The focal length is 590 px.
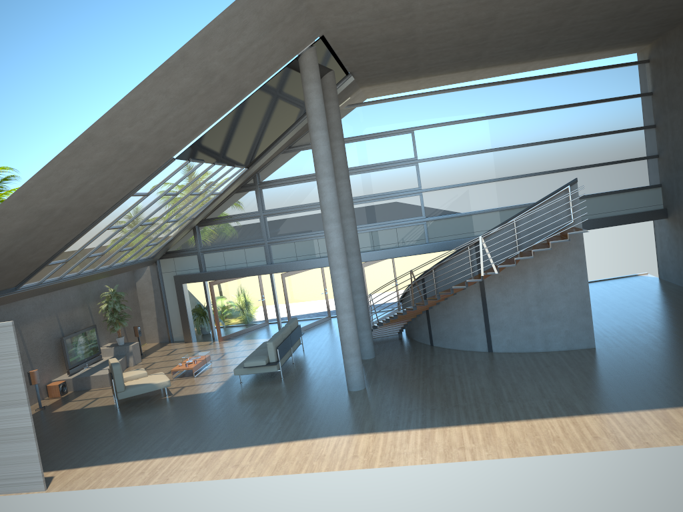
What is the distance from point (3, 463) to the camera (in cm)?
944

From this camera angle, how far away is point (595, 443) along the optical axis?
326 inches

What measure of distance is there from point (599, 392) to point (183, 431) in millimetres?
7575

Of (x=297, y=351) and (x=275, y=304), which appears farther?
(x=275, y=304)

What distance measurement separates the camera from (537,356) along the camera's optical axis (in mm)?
12638

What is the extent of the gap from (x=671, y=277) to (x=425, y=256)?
18.3 metres

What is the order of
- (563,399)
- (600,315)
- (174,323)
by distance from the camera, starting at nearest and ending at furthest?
1. (563,399)
2. (600,315)
3. (174,323)

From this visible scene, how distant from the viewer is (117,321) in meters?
17.6

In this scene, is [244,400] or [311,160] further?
[311,160]

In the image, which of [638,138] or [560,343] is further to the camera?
[638,138]

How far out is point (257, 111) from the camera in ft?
42.4

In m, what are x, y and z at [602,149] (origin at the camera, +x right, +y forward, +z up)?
(7.84, 17.76, 3.19)

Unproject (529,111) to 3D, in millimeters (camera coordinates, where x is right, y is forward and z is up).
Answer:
(5571, 17551, 4285)

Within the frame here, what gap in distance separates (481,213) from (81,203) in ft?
37.1

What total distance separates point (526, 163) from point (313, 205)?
6.53 metres

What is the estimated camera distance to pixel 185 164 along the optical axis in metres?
12.8

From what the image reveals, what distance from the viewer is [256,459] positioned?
30.9 feet

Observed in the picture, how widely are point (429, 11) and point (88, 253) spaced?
9420 mm

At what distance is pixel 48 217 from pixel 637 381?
1082cm

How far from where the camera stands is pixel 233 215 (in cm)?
1888

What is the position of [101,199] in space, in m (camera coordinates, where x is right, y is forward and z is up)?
(-4.68, 11.55, 1.11)

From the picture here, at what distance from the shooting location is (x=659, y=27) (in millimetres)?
15189

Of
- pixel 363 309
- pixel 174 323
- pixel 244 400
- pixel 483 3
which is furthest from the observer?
pixel 174 323
